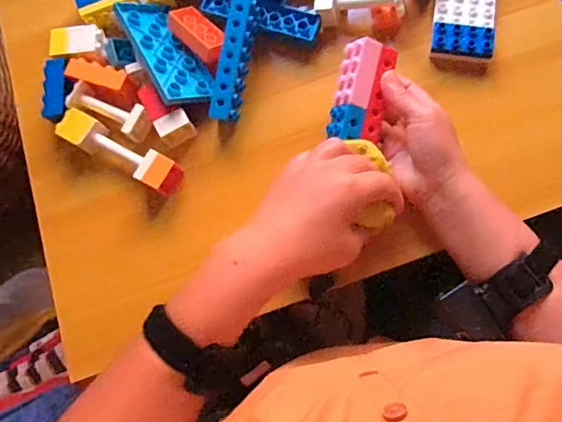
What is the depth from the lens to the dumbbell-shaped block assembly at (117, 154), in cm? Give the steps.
Opposite edges: (60, 121), (179, 185)
Actual size parallel to the image plane ≈ 13.6 cm
Size in the image = √((179 − 60)² + (185 − 121)²) = 135 px
Focal length ≈ 500 px
Depth = focal length × actual size ÷ size in the image = 500 × 13.6 ÷ 135 = 50.4 cm
